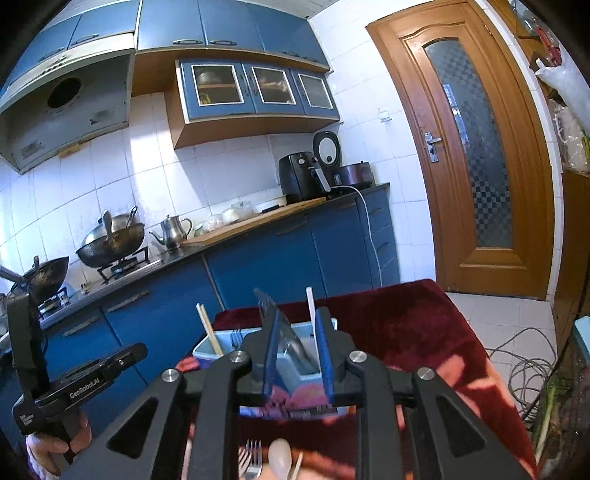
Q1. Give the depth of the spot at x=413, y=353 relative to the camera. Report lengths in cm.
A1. Around 29.3 centimetres.

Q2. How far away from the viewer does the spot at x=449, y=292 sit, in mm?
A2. Close to 1290 millimetres.

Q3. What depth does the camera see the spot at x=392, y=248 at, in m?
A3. It's about 1.484 metres away.

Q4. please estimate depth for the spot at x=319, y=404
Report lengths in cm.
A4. Around 23.2 centimetres.

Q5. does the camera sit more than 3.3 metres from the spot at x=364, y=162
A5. no

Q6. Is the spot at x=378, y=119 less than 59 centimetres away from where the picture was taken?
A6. no

